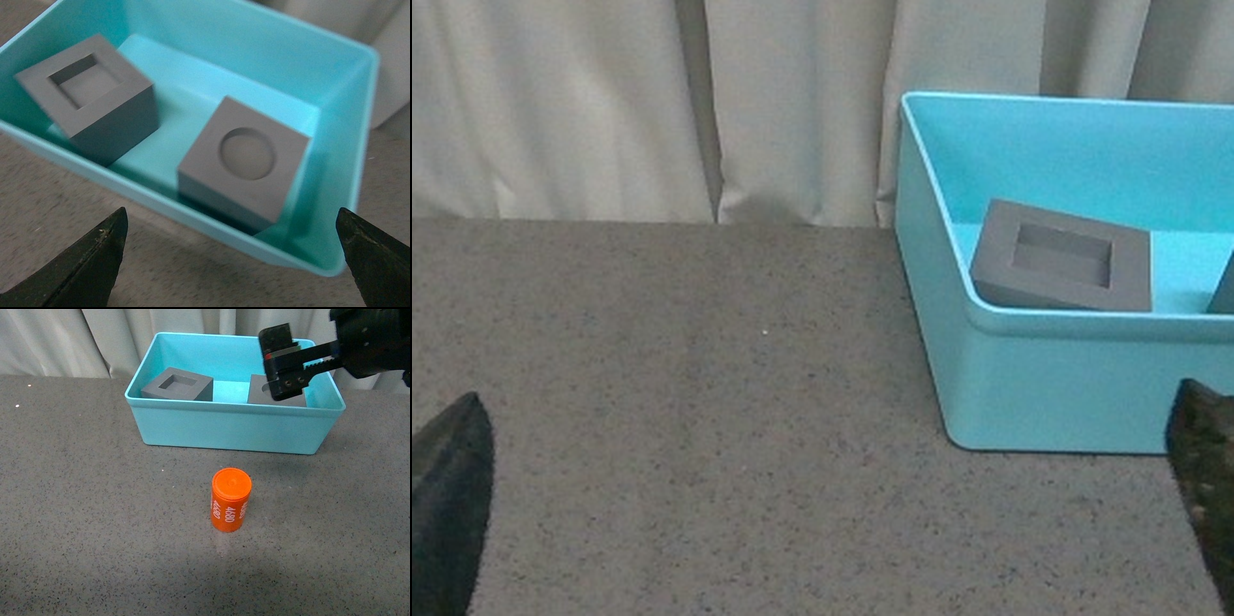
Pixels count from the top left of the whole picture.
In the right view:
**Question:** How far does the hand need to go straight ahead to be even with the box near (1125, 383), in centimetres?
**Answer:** 24.9 cm in the pointing direction.

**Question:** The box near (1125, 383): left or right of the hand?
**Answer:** Looks like right.

